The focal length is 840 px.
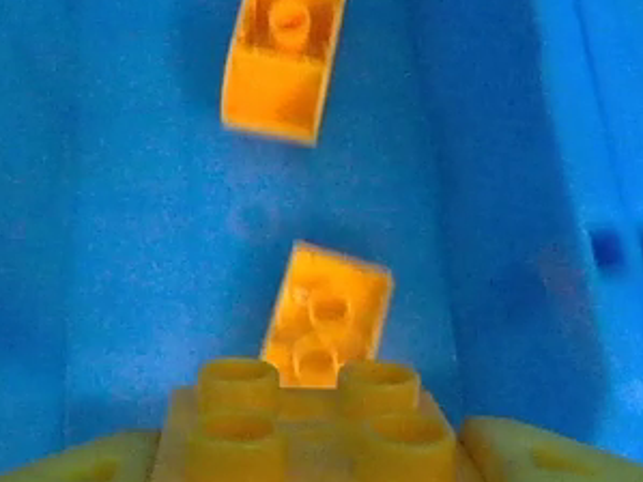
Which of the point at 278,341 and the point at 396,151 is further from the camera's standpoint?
the point at 396,151

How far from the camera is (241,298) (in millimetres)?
277

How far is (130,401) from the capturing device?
0.265 meters

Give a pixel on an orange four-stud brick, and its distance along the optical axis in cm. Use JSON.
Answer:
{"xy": [312, 435], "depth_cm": 8.7}

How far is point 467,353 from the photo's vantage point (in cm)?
26.1

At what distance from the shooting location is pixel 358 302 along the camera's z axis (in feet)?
0.845

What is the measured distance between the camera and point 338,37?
0.305 m

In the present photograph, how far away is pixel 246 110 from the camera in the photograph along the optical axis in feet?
0.884

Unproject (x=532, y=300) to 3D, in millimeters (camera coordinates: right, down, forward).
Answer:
(51, 14, 204)

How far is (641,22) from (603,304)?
0.188m

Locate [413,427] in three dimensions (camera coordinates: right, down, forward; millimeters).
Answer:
(9, 18, 85)

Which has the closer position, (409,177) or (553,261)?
(553,261)

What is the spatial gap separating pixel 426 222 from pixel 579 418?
11.4 centimetres

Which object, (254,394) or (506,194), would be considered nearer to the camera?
(254,394)

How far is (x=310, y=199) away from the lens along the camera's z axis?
0.287 m

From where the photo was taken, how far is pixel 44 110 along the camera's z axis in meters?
0.255

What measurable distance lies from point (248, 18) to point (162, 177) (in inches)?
2.46

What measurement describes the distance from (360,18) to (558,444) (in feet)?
0.805
